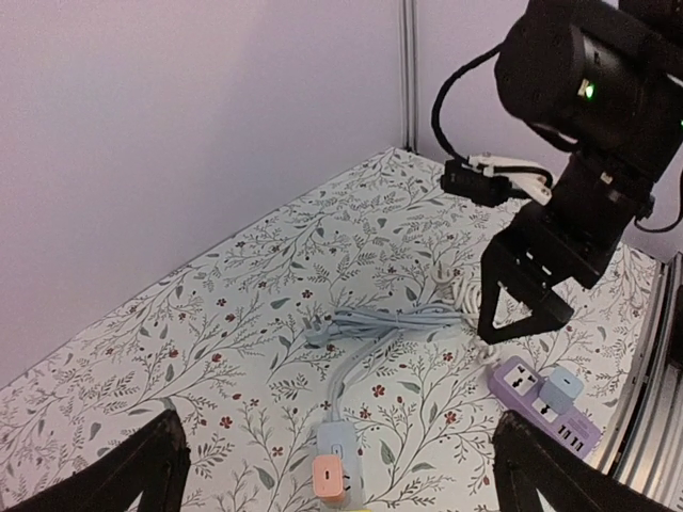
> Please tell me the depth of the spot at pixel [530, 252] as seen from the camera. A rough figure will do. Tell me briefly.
About 20 centimeters.
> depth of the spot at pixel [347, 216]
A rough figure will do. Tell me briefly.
It's about 72 centimeters away.
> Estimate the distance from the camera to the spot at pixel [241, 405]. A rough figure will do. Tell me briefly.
About 43 centimeters.
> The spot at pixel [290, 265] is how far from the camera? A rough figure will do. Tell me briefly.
Approximately 62 centimeters.
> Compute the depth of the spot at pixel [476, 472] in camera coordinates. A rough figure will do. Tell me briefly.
It's 34 centimeters away.
